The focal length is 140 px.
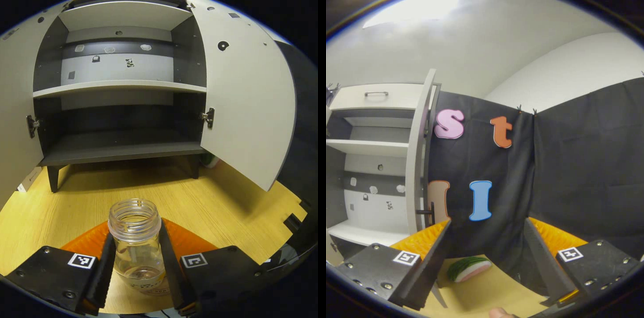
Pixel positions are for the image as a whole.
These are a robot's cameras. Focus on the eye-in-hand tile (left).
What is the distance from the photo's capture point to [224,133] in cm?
30.2

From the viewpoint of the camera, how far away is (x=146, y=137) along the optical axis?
16.87 inches

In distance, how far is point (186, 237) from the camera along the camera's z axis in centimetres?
10.4

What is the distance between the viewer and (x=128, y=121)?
53.3cm

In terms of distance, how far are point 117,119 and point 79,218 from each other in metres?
0.419

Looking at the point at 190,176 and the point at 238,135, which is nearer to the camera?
the point at 238,135

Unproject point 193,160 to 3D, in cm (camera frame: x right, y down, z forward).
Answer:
(10.6, 0.5, 42.5)

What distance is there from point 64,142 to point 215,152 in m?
0.441

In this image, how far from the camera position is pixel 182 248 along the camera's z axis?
8.8cm

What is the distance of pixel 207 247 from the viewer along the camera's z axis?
84 mm

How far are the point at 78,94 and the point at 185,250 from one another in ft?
1.897

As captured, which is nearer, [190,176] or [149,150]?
[149,150]

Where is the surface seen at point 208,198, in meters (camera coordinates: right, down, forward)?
(0.144, 0.123, 0.370)

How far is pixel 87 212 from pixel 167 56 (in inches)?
28.48

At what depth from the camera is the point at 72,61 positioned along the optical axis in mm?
359

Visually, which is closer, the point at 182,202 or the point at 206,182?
the point at 182,202

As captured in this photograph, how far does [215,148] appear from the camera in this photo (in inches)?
13.19
